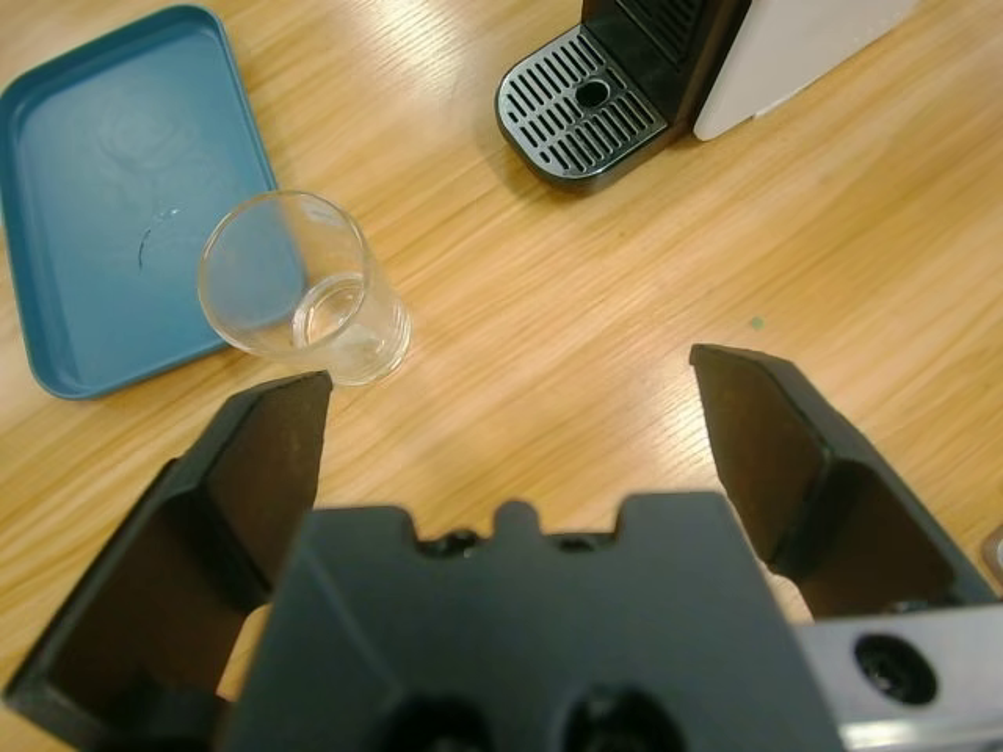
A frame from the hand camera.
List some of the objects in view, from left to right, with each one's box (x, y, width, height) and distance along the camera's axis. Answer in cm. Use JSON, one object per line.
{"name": "blue plastic tray", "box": [0, 6, 276, 392], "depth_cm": 29.2}
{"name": "clear glass cup", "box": [197, 191, 214, 194], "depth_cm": 25.8}
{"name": "black coffee machine", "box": [495, 0, 254, 190], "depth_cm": 26.2}

